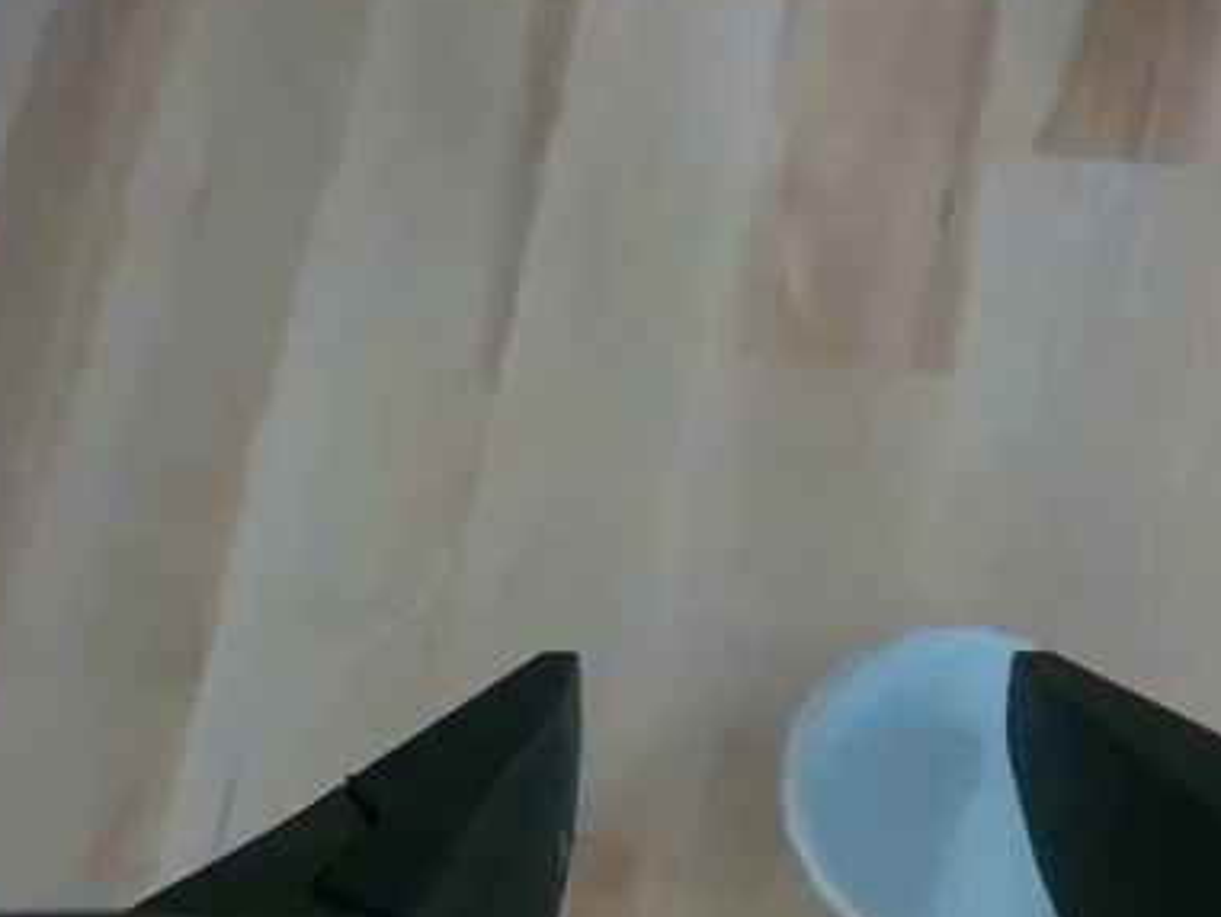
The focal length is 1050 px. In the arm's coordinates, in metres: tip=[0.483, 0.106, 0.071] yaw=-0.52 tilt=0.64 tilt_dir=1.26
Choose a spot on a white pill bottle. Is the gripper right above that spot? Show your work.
White pill bottle: pixel (914, 799)
Spot straight below the gripper: (820, 708)
Gap right in the picture ≈ 0.009 m
Gap up in the picture ≈ -0.010 m
Picture right, in the arm's axes = (cos(yaw), sin(yaw)) = (cos(-0.52), sin(-0.52)) = (0.868, -0.497)
Picture up, in the arm's axes = (-sin(yaw), cos(yaw)) = (0.497, 0.868)
Move = gap right · picture right + gap up · picture up = 0.009 · (0.868, -0.497) + (-0.010) · (0.497, 0.868) = (0.003, -0.013) m
New position = tip + move = (0.483, 0.106) + (0.003, -0.013) = (0.486, 0.093) m
Length of the move = √(0.003² + (-0.013)²) = 0.013 m
Lined up (within 0.02 m)? 0.013 < 0.02, so yes
